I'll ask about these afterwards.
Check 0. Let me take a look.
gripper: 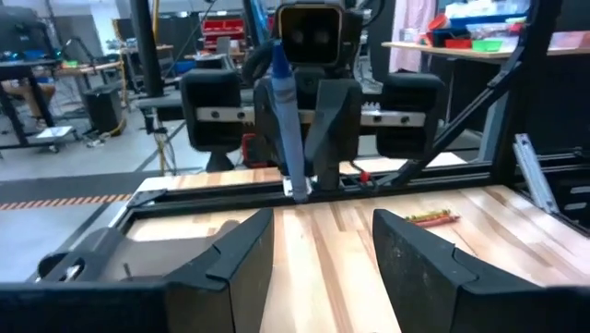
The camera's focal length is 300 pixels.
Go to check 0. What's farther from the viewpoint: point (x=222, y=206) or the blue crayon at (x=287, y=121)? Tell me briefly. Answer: The more distant is point (x=222, y=206).
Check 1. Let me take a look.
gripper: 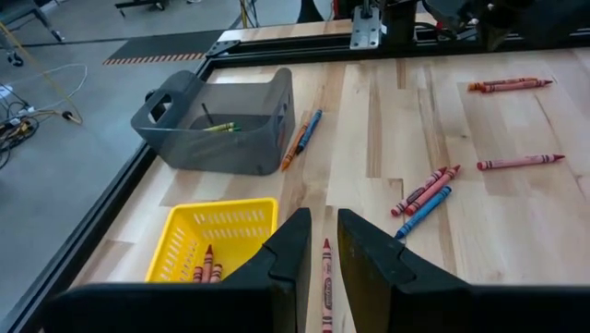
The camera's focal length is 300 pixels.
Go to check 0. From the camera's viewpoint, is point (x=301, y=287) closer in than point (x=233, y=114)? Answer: No
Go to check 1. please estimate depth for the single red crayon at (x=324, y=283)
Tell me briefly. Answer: Maybe 28.4 cm.
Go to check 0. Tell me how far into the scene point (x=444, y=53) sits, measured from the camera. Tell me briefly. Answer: That's 201.6 cm.
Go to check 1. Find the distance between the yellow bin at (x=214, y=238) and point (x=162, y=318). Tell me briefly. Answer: Roughly 30.8 cm.
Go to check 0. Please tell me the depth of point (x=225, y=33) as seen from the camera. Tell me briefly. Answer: Maybe 485.0 cm.
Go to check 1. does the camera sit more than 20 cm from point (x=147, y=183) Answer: Yes
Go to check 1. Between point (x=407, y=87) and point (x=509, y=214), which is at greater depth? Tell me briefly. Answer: Point (x=407, y=87), I'd say.
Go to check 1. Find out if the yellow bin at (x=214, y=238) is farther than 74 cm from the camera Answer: No
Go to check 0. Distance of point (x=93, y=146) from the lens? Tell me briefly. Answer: 347.3 cm.
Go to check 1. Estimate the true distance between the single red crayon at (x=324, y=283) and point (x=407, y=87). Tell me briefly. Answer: My estimate is 33.6 cm.
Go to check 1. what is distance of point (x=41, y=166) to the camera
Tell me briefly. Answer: Estimated at 192.2 cm.
